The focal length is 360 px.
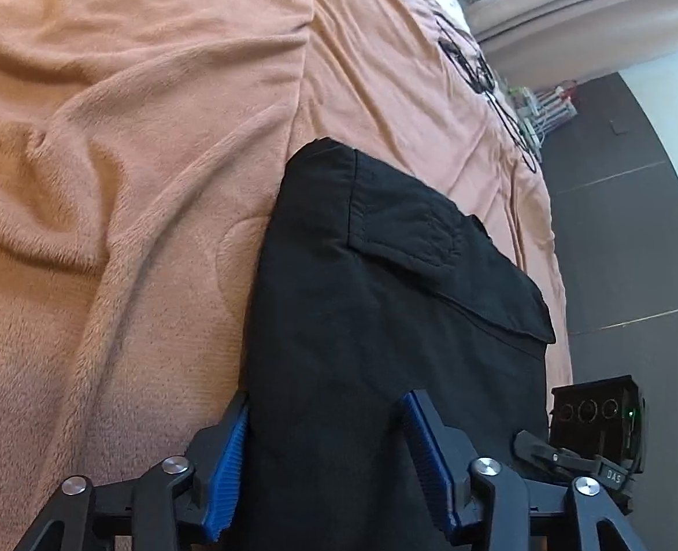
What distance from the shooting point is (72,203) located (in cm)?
8.0

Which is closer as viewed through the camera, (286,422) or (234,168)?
(286,422)

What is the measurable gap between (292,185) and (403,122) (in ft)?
0.569

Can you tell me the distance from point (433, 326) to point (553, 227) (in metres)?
1.601

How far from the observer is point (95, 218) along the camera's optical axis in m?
0.086

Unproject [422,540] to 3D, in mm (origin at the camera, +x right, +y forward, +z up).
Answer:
(33, 104, -99)

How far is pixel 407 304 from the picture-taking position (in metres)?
0.140

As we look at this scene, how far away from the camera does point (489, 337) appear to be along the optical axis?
0.168 m

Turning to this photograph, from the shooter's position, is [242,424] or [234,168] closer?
[242,424]

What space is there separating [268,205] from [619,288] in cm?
157.1

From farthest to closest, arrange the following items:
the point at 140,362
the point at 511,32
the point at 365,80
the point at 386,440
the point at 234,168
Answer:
the point at 511,32 → the point at 365,80 → the point at 234,168 → the point at 386,440 → the point at 140,362

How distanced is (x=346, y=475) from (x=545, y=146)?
1.860 meters

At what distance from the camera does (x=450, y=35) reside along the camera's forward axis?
55.1 centimetres

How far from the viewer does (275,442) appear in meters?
0.096

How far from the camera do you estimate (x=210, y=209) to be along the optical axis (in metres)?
0.121

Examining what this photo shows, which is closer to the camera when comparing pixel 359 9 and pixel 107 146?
pixel 107 146

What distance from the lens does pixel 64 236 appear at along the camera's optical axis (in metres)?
0.076

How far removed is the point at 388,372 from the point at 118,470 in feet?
0.309

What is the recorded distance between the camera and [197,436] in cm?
8.3

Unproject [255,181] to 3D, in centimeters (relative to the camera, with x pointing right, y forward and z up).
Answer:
(-3.4, 14.1, 3.9)

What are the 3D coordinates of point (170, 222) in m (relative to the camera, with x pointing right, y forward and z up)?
(-0.055, 0.107, 0.018)

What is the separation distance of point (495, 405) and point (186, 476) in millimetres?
147

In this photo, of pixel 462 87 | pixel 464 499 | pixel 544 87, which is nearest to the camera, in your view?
pixel 464 499
